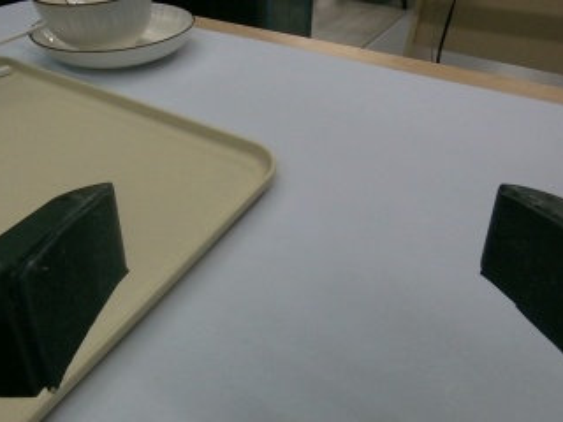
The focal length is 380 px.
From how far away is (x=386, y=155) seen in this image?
30.2 cm

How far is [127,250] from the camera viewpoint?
22.5 centimetres

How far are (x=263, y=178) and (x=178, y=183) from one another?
0.061 metres

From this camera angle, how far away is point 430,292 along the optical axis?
0.677ft

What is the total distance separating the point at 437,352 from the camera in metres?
0.181

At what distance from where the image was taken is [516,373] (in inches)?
6.81

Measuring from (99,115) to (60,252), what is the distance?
1.019 feet

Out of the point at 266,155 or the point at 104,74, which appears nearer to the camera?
the point at 266,155

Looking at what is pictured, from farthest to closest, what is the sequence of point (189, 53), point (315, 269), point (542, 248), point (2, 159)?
point (189, 53)
point (2, 159)
point (315, 269)
point (542, 248)

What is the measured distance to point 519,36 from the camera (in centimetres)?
127.8

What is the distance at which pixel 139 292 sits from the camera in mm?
203

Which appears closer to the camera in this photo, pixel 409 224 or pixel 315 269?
pixel 315 269

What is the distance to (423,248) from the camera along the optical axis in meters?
0.230

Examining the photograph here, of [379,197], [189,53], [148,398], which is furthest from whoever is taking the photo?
[189,53]

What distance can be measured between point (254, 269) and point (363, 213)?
83 millimetres

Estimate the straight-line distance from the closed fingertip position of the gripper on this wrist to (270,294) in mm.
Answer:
103

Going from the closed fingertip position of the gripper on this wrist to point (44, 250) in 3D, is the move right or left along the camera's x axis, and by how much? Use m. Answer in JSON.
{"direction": "left", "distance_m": 0.048}

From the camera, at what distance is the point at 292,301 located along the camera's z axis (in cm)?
20.3

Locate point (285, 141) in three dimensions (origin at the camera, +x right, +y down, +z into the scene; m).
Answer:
(0.004, -0.057, 0.316)

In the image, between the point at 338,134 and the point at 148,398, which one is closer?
the point at 148,398

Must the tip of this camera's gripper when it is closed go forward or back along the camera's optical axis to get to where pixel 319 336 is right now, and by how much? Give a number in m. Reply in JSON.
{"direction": "forward", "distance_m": 0.075}

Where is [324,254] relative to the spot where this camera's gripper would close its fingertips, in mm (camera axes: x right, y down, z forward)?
(17, 19, 115)

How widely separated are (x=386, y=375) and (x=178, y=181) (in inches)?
7.14

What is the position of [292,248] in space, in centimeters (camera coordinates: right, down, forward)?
(0.7, 2.3, 23.1)

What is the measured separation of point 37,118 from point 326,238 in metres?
0.278

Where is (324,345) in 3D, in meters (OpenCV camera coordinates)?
(0.021, 0.065, 0.184)

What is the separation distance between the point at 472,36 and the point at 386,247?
4.644 ft
